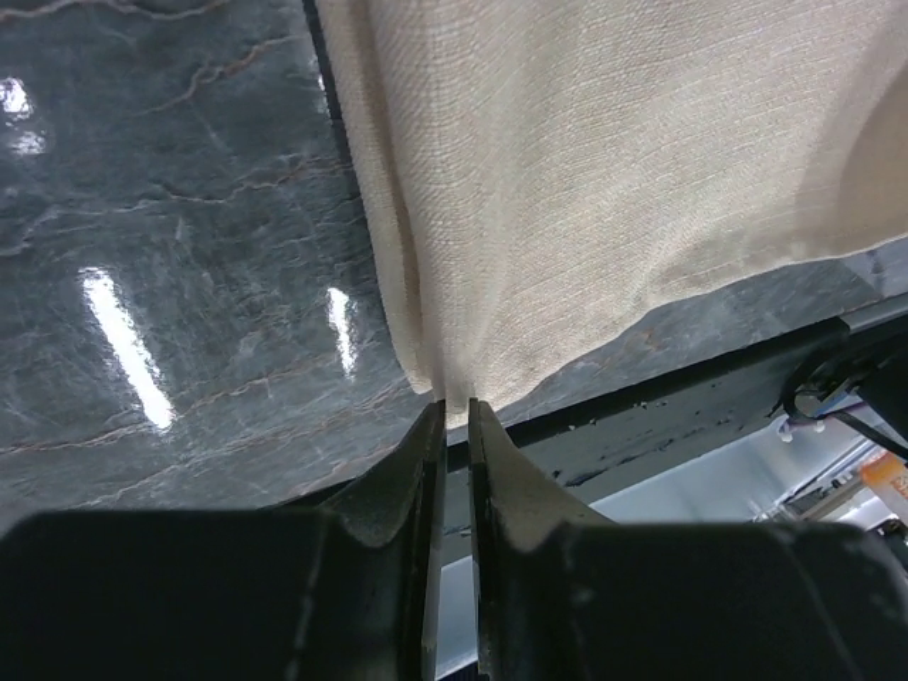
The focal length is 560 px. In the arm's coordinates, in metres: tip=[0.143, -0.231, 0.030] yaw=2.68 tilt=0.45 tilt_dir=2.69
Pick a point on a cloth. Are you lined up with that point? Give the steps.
Cloth: at (575, 163)
Where the gripper would land: (446, 396)
Offset right in the picture ≈ 0.040 m
Offset up in the picture ≈ 0.054 m
Picture right, in the arm's axes = (cos(yaw), sin(yaw)) = (cos(2.68), sin(2.68)) = (-0.895, 0.445)
Picture up, in the arm's axes = (-sin(yaw), cos(yaw)) = (-0.445, -0.895)
Move = offset right × picture right + offset up × picture up = 0.040 × (-0.895, 0.445) + 0.054 × (-0.445, -0.895) = (-0.060, -0.031) m
Target = tip + move = (0.143, -0.231) + (-0.060, -0.031) = (0.083, -0.262) m
Distance to move = √((-0.060)² + (-0.031)²) = 0.068 m
Lined up (within 0.02 m)? 0.068 ≥ 0.02, so no
